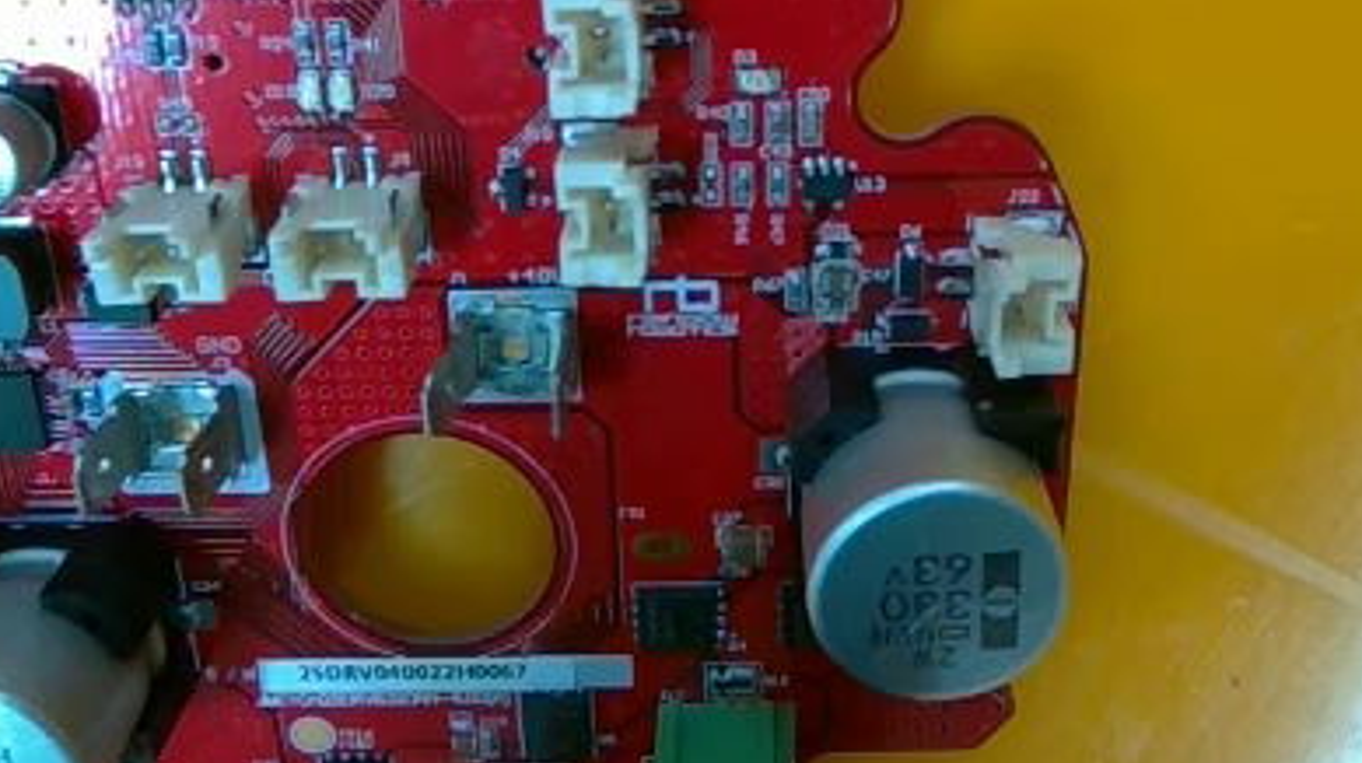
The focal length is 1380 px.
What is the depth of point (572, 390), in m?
0.09
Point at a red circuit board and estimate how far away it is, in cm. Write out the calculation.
Position in the image: (765, 22)
Edge pixels: (33, 336), (964, 336)
Size in pixels = 964 - 33 = 931 px
True size ≈ 6.3 cm
Depth = focal length · true size / size in pixels = 1380 · 6.3 / 931 = 9.3 cm
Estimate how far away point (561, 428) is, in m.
0.10
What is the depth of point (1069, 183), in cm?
10.1
